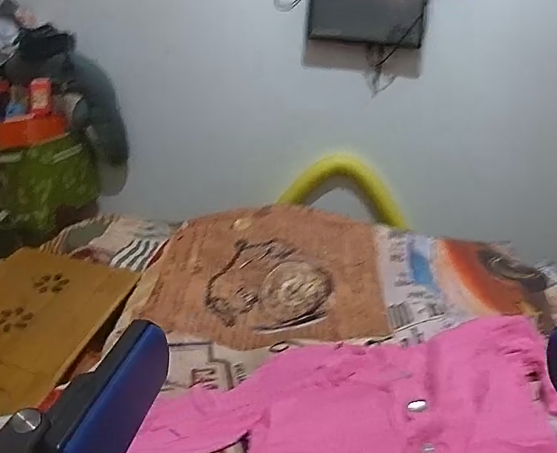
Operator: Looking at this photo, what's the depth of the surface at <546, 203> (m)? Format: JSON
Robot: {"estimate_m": 1.54}
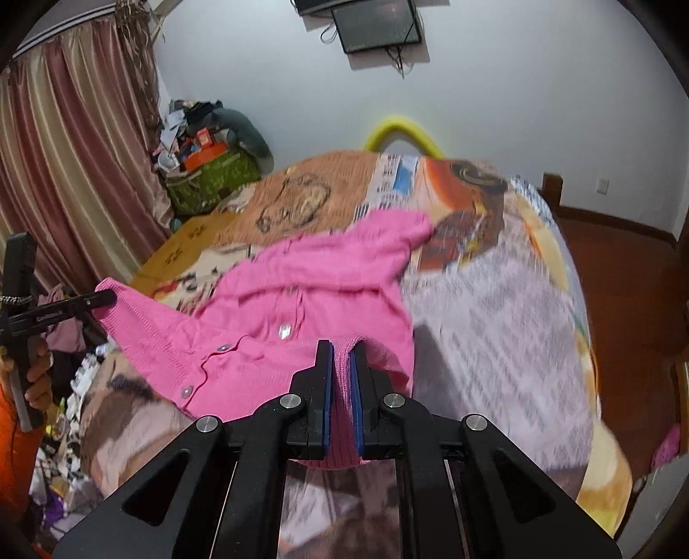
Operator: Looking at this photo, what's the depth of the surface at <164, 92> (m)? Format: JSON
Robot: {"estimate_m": 1.38}
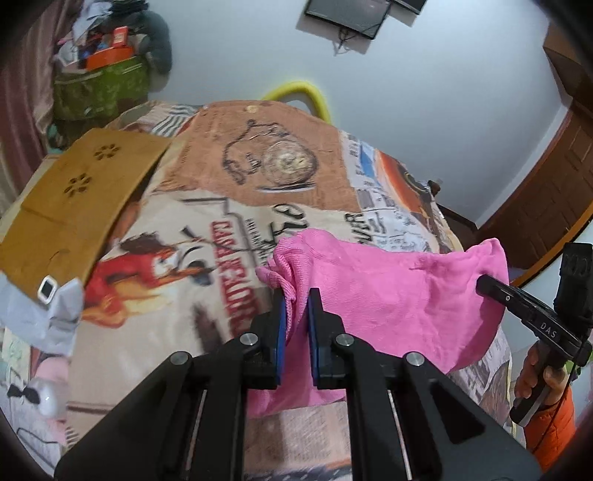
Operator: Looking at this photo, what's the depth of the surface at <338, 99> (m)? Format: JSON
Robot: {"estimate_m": 1.17}
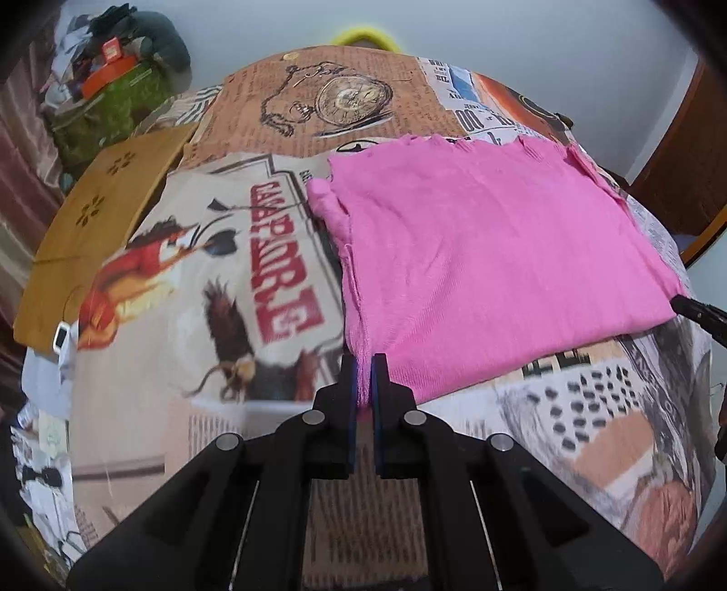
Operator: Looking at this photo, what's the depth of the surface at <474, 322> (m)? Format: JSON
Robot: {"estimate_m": 0.13}
